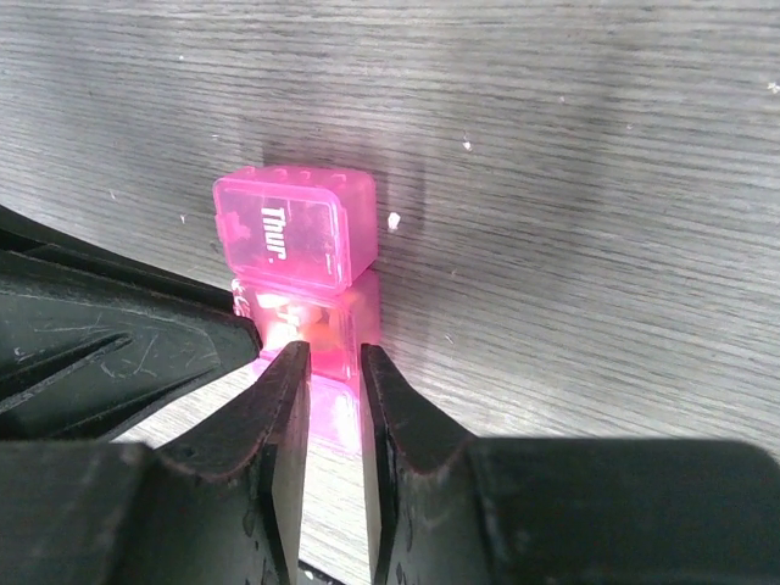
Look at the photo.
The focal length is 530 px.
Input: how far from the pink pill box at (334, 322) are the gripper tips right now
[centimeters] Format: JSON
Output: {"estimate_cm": 1.5}
